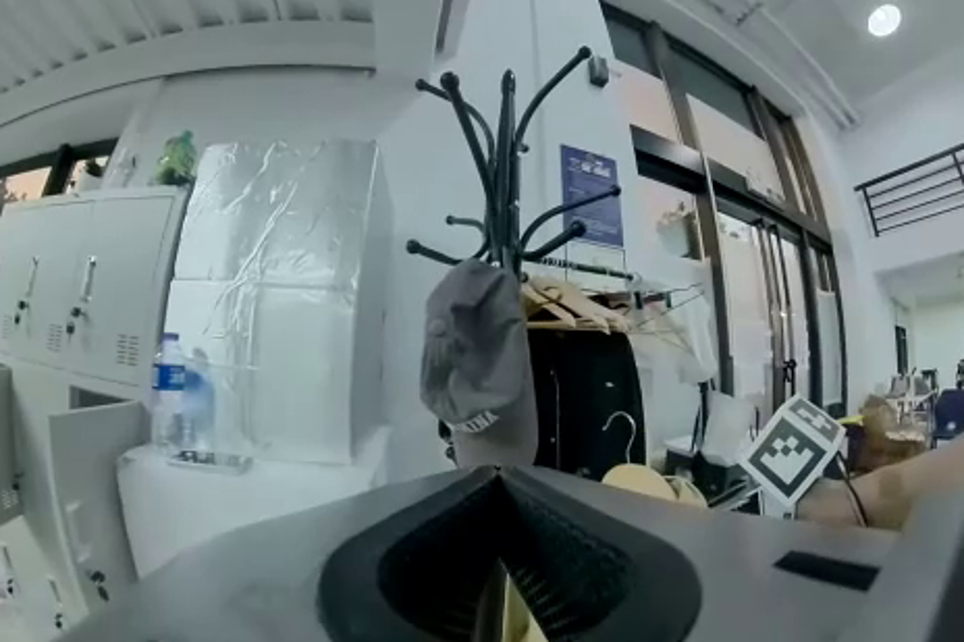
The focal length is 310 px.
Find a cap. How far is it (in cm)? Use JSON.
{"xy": [476, 387], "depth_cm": 33.0}
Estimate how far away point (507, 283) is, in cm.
38.5
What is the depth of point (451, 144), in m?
1.15
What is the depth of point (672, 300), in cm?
102.3
